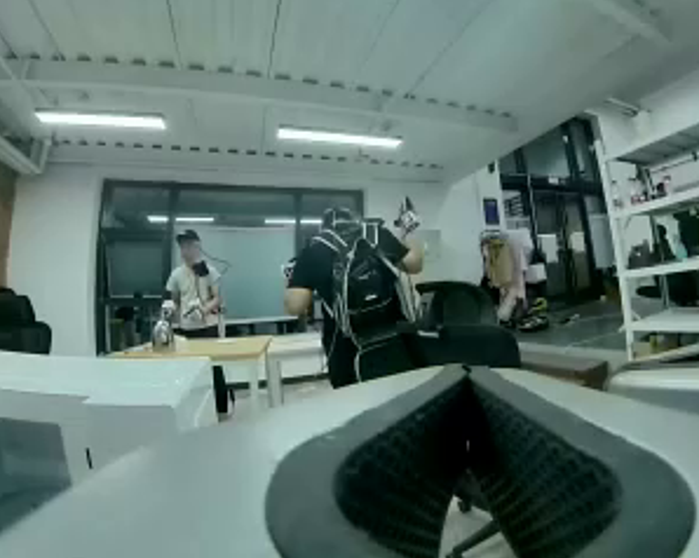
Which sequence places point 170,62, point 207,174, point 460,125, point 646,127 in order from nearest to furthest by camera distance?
point 646,127, point 170,62, point 460,125, point 207,174

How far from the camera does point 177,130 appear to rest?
391.2 cm

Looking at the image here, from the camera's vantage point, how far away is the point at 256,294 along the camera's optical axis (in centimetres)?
507.0

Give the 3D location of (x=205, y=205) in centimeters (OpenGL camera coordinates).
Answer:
(-200.7, 94.1, -493.6)

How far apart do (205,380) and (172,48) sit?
288.7 cm

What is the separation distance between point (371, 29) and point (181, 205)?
12.032 feet

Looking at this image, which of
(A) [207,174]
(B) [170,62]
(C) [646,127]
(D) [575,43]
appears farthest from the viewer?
(A) [207,174]

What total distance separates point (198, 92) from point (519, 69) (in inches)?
111.23

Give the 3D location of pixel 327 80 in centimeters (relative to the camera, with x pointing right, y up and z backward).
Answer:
(-27.9, 172.6, -290.5)

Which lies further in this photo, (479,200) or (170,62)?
(479,200)

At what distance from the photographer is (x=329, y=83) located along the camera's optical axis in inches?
115.96

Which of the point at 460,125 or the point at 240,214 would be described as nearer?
the point at 460,125

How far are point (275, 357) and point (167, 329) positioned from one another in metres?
0.782

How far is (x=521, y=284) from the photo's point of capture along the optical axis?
15.933 feet

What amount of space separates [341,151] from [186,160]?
2.053 m

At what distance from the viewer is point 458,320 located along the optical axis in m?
1.107

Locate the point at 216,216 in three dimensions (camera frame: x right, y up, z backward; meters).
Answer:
(-1.835, 0.793, -4.968)

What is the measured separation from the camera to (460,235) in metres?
5.306

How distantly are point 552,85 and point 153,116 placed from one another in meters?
3.743

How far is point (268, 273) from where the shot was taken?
201.48 inches

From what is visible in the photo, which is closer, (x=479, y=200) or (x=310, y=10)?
(x=310, y=10)

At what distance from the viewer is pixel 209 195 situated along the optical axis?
4.954m

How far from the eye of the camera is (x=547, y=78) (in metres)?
2.627
